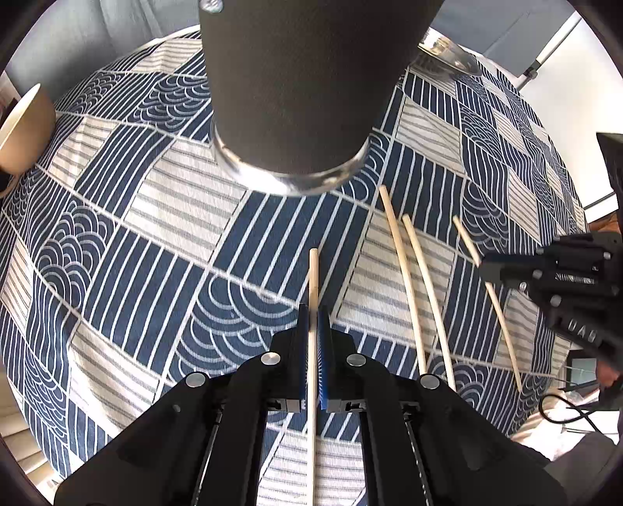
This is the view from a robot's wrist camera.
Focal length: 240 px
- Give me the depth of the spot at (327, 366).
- 78 mm
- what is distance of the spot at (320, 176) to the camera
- 141 mm
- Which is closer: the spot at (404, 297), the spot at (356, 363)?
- the spot at (356, 363)
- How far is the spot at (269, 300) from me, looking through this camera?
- 127 mm
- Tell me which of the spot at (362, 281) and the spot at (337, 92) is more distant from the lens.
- the spot at (362, 281)
